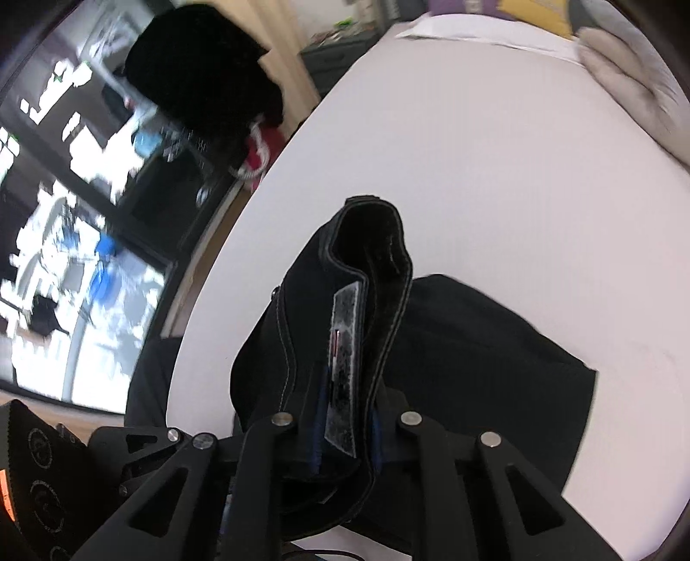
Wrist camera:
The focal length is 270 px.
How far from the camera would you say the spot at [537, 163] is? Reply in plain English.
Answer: The depth is 246 mm.
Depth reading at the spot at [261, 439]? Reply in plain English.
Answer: It's about 67 mm away.
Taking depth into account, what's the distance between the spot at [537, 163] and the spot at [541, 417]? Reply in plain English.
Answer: Approximately 303 mm.
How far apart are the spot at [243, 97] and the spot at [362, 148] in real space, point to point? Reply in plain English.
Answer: About 846 mm apart.
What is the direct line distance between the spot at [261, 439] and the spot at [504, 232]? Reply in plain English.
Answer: roughly 268 mm
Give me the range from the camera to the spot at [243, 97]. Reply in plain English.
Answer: Roughly 785 mm from the viewpoint.
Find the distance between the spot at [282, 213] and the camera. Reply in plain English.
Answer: 341 mm.
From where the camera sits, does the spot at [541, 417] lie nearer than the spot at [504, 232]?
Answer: yes
